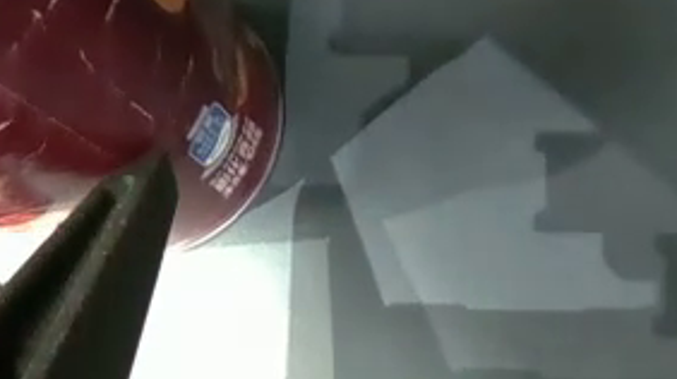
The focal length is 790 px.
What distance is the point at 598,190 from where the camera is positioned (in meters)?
0.187

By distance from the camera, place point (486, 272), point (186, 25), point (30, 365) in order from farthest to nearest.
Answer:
point (486, 272) → point (186, 25) → point (30, 365)

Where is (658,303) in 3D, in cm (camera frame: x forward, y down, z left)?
(18.0, 2.7, -7.6)

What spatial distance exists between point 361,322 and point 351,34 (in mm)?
74

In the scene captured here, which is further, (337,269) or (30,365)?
(337,269)

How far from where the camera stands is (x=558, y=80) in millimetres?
195

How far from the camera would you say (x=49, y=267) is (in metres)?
0.094

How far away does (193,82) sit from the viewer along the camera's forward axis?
0.460 feet

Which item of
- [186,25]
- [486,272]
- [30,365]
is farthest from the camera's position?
[486,272]

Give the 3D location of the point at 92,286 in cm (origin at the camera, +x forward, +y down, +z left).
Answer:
(9.1, 1.1, 2.7)

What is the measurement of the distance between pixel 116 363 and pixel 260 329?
0.092 metres

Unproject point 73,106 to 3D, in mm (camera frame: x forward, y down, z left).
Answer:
(114, -11, 36)

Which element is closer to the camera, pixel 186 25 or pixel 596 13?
pixel 186 25

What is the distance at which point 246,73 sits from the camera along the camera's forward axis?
0.556 feet

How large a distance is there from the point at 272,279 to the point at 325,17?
0.069 m

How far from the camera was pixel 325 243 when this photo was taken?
0.629 feet

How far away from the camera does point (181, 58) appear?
0.134 metres

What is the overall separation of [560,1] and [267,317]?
109 millimetres

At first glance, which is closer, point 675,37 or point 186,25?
point 186,25

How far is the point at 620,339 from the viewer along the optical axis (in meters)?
0.179

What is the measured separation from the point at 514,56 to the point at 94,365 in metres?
0.139

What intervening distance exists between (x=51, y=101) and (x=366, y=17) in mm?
110

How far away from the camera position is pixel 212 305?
19.2cm
